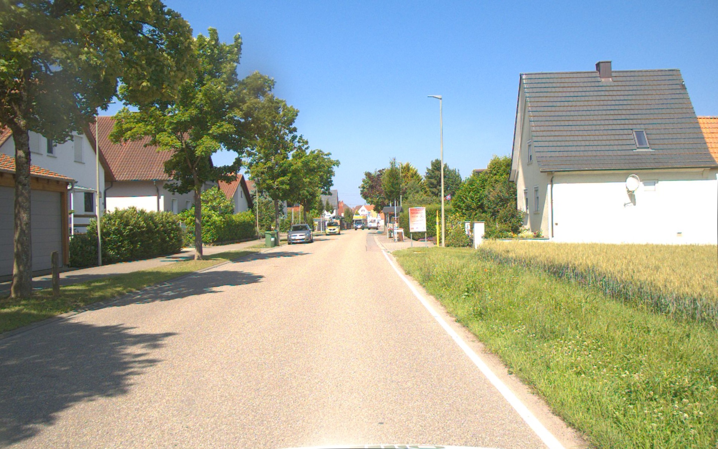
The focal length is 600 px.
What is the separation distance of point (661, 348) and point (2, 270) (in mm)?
18549

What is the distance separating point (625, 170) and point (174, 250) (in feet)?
81.0

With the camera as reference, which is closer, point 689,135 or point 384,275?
point 384,275

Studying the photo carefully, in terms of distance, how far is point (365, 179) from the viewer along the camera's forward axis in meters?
77.7

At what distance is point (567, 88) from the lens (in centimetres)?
3594

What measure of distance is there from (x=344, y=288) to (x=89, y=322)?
5.82 m

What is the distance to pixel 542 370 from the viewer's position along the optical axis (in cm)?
595

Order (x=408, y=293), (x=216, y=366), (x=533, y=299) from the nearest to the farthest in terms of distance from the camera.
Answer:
1. (x=216, y=366)
2. (x=533, y=299)
3. (x=408, y=293)

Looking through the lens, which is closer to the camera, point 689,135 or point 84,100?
point 84,100

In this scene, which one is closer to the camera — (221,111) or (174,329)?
(174,329)

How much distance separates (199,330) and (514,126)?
32.7 metres

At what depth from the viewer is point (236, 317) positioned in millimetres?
9712

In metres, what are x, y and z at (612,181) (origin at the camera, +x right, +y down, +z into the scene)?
(13.43, -2.04, 32.79)

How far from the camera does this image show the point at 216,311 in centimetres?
1061

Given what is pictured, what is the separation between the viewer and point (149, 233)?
2963 cm

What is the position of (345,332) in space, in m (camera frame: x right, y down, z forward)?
(-0.27, 1.48, 8.43)

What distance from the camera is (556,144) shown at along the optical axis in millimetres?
33844

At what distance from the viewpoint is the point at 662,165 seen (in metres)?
32.6

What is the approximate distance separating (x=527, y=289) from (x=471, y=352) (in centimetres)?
416

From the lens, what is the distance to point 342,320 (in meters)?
9.58

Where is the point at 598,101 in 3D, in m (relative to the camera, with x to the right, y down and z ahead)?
(13.64, -6.65, 35.31)

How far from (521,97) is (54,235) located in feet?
89.3

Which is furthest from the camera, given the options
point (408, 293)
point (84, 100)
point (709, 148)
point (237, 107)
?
point (709, 148)
